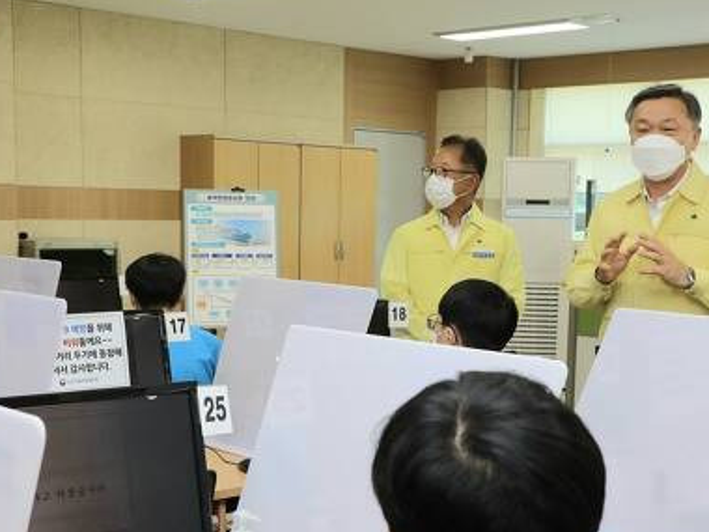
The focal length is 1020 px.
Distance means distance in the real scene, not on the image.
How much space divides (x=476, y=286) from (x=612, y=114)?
717cm

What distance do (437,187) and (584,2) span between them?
3591mm

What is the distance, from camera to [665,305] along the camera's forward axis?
113 inches

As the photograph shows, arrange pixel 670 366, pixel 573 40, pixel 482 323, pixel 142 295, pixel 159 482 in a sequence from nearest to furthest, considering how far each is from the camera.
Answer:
pixel 159 482
pixel 670 366
pixel 482 323
pixel 142 295
pixel 573 40

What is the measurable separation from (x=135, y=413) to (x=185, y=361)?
167cm

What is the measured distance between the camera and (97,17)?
7.96 metres

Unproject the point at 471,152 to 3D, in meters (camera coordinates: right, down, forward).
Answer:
(0.44, -0.43, 3.89)

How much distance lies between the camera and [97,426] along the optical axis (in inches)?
65.8

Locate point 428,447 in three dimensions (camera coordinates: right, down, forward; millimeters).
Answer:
(66, 162, 904)

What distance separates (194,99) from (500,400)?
26.1ft

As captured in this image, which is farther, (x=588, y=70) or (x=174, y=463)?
(x=588, y=70)

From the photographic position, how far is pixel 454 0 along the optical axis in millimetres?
6980

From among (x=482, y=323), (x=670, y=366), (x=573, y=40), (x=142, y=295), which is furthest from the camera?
(x=573, y=40)

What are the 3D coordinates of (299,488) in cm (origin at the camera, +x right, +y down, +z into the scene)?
(-10, 41, 187)

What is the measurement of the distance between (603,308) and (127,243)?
575 cm

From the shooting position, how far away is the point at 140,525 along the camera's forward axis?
1694mm

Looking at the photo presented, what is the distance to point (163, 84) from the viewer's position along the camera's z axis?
8.39 meters

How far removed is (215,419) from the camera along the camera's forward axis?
243cm

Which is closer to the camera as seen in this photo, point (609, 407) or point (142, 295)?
point (609, 407)

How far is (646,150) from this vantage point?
2992mm

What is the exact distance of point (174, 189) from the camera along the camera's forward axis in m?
8.56

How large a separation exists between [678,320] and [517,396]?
4.66 feet
